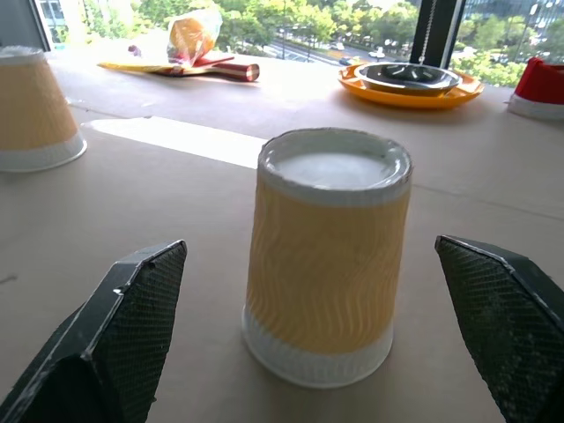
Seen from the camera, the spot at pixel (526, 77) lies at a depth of 435 mm.
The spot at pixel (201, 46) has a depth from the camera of 565 mm.
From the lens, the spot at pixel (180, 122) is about 390 mm away.
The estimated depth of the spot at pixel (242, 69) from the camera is 543 mm.
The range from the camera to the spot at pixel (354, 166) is 133 mm.
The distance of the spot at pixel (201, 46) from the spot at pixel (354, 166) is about 521 mm.
